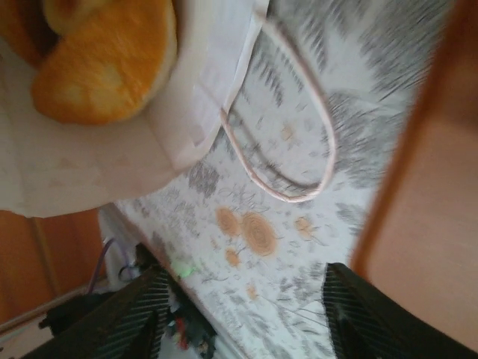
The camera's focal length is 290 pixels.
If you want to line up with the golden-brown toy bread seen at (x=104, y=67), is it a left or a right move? left
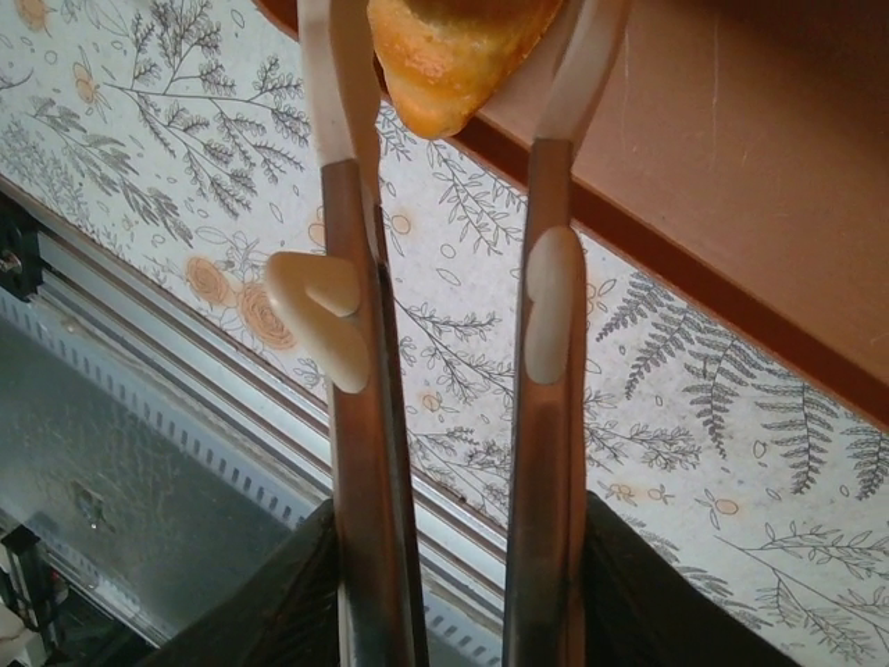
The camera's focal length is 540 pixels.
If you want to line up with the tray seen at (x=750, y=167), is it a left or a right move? right
